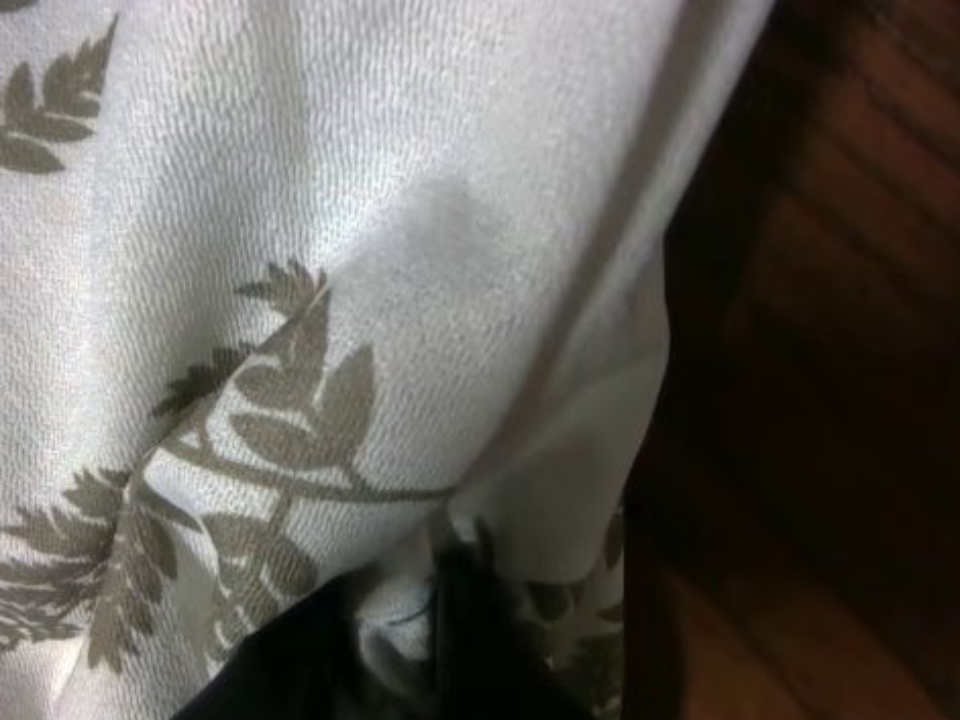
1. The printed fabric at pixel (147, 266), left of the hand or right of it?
Left, judging by the image.
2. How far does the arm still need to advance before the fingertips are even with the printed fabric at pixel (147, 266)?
I'd say 0.010 m.
